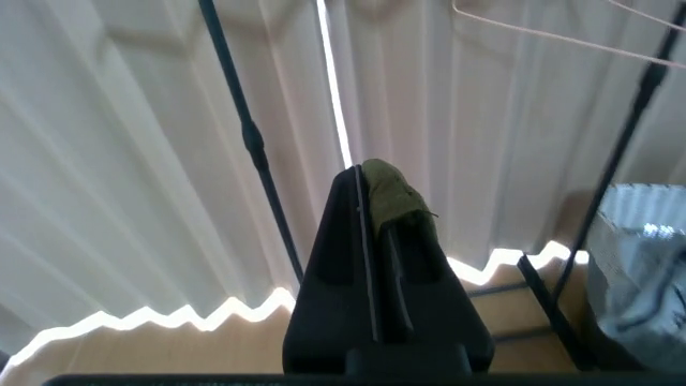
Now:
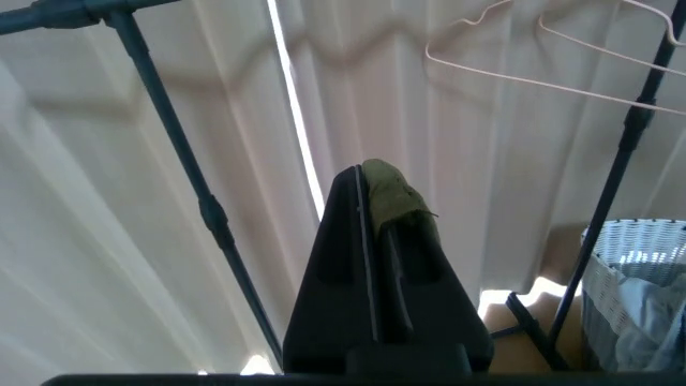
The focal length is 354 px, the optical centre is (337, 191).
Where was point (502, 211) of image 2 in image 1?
[518, 170]
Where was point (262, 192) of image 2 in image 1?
[294, 133]
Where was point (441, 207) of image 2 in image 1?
[458, 161]
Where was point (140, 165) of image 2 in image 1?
[192, 99]
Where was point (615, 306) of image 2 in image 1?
[613, 260]
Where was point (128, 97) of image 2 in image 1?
[184, 34]
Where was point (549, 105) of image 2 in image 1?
[572, 65]
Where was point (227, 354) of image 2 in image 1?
[255, 284]
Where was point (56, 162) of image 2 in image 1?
[125, 90]
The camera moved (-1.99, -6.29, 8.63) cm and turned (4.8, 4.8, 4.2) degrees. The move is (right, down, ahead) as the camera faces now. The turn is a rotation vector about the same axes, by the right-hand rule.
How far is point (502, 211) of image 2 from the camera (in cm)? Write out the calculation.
Match in image 1: (518, 170)
Lens distortion: small
Corrected for the turn = (518, 170) rotated by (-4.8, -4.8, -4.2) degrees = (481, 188)
Parallax in y = 188 − 211 = -23 px
Pixels from centre = 188 − 191 = -3 px
Depth = (focal length × move down − pixels from centre × move ahead) ÷ parallax = (354 × (-6.29) − (-3) × 8.63) ÷ (-23) = (-2226.66 − (-25.89)) ÷ (-23) = -2200.77 ÷ (-23) = 95.7 cm
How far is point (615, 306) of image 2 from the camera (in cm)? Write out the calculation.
Match in image 1: (613, 260)
Lens distortion: small
Corrected for the turn = (613, 260) rotated by (-4.8, -4.8, -4.2) degrees = (577, 268)
Parallax in x = 577 − 615 = -38 px
Pixels from centre = 577 − 337 = 240 px
Depth = (focal length × move right − pixels from centre × move ahead) ÷ parallax = (354 × (-1.99) − 240 × 8.63) ÷ (-38) = (-704.46 − 2071.2) ÷ (-38) = -2775.66 ÷ (-38) = 73.0 cm
